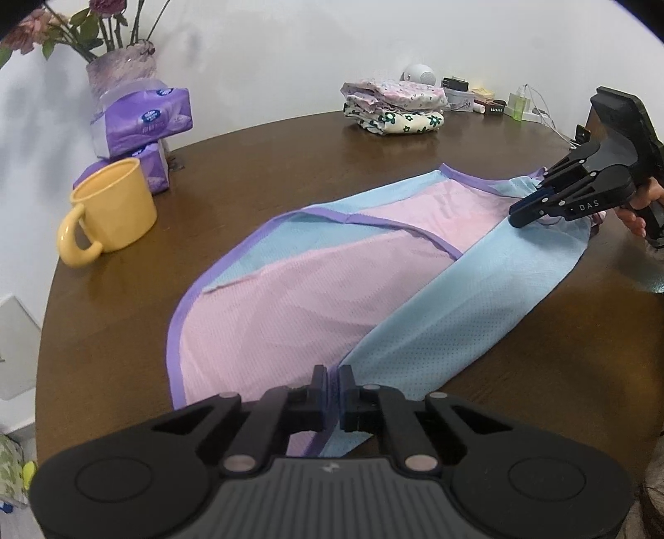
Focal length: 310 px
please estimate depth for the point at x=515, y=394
~17.0 cm
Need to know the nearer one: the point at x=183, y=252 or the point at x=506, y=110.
The point at x=183, y=252
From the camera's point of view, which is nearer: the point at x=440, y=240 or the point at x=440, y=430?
The point at x=440, y=430
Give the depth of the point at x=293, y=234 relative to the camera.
~28.1 cm
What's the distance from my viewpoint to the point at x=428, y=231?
~28.1 cm
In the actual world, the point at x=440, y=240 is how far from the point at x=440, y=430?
~22.4 cm
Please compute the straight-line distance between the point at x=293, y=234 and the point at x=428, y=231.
~12.8 cm
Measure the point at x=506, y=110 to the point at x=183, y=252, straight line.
~109.4 cm
